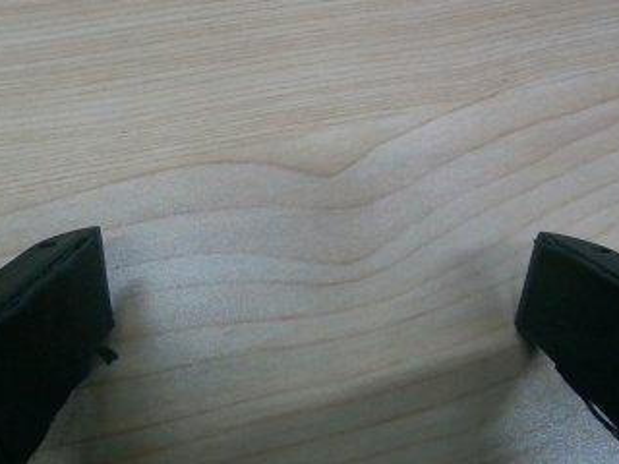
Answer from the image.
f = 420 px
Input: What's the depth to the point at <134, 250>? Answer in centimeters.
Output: Around 10.8 centimeters.
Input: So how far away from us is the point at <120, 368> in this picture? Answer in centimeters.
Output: Its depth is about 9.8 centimeters.
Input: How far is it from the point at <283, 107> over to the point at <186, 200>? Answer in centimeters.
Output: Just about 4.2 centimeters.
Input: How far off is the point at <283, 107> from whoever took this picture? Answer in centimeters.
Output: The depth is 12.8 centimeters.
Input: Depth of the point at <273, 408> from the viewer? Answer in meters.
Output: Around 0.099 meters.
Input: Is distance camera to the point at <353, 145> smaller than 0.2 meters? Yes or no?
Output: Yes
